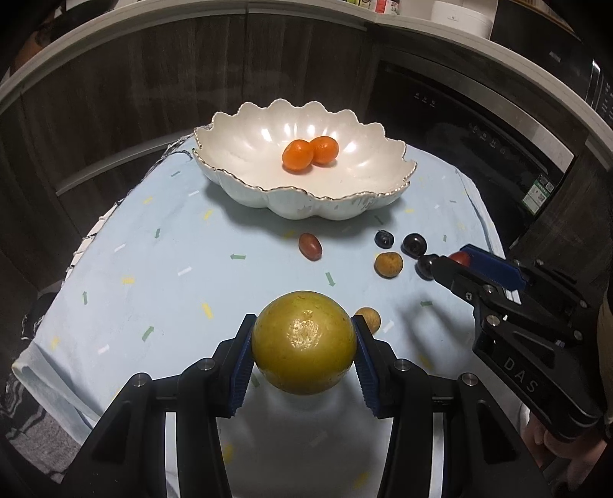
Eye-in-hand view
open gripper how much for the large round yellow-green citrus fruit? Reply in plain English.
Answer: Width-wise, the large round yellow-green citrus fruit comes in at 4.3 cm.
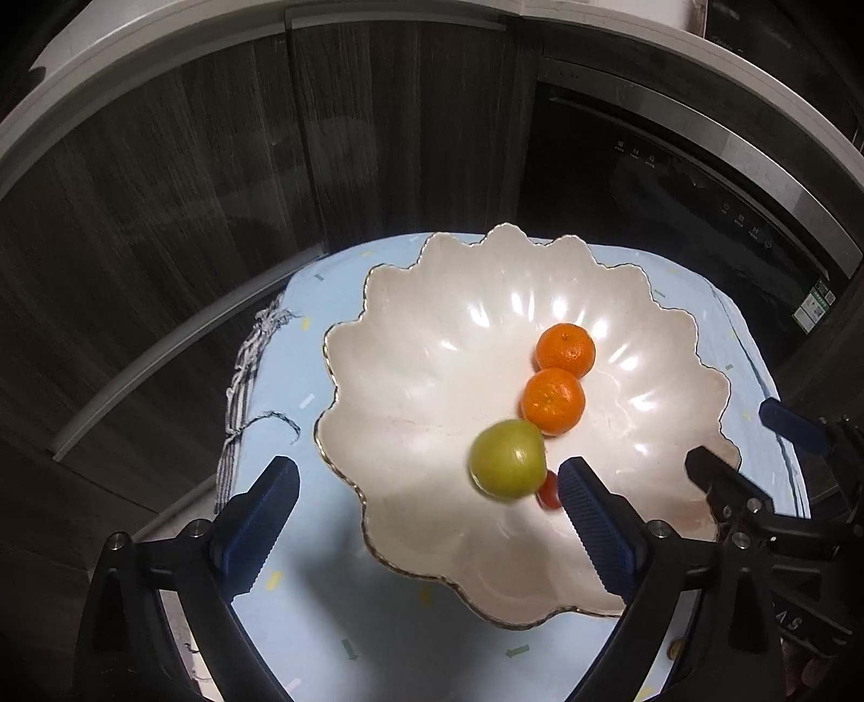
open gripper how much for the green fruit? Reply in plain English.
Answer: Width-wise, the green fruit comes in at 4.4 cm.
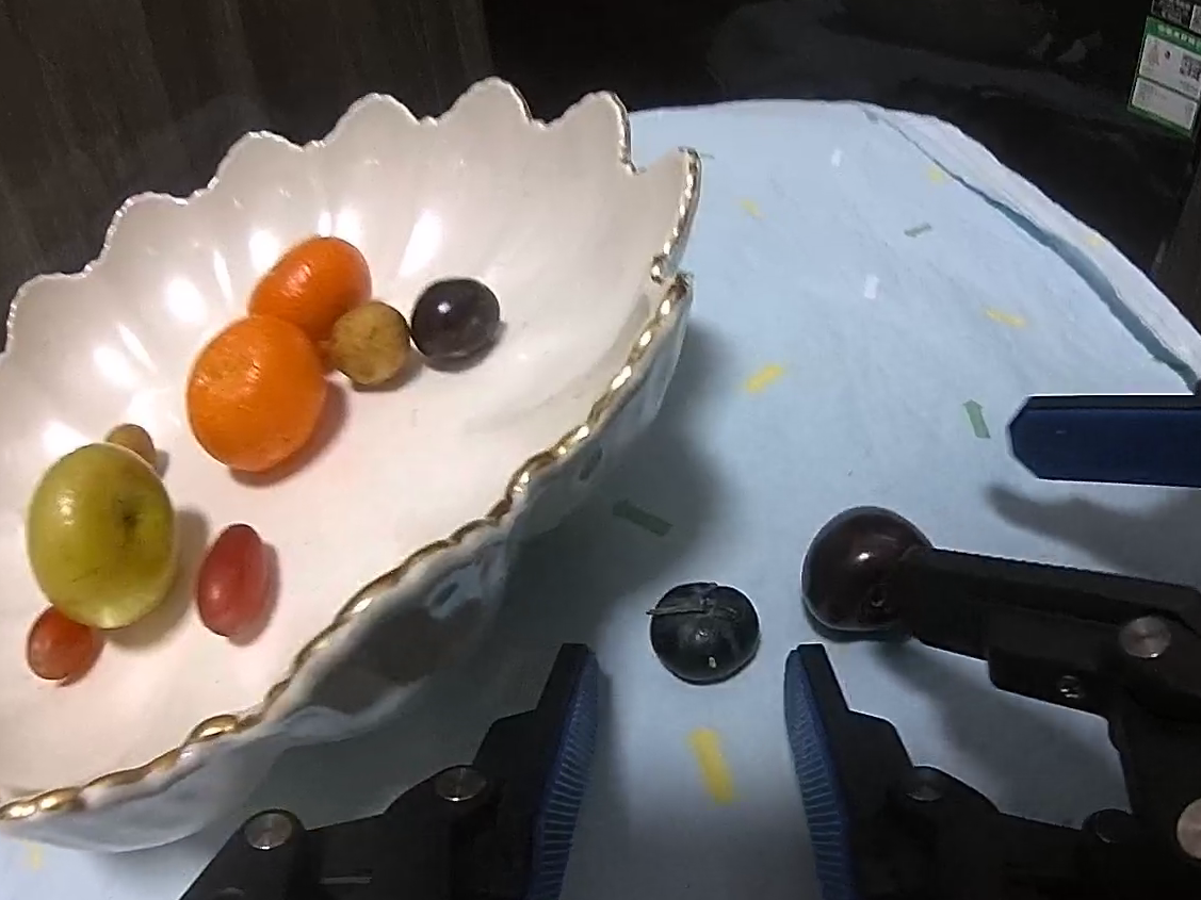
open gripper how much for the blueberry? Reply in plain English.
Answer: Width-wise, the blueberry comes in at 2.2 cm.
